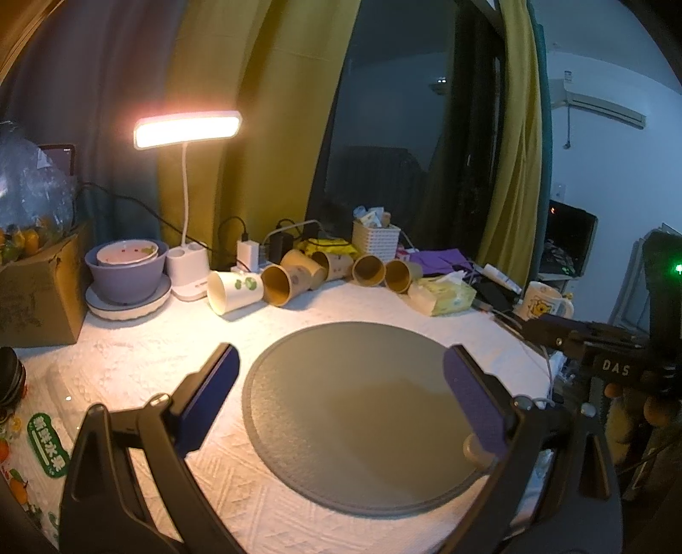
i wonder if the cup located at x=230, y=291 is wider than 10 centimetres No
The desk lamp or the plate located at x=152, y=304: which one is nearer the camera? The plate
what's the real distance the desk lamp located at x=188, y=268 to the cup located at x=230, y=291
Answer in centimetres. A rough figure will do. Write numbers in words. Thirteen centimetres
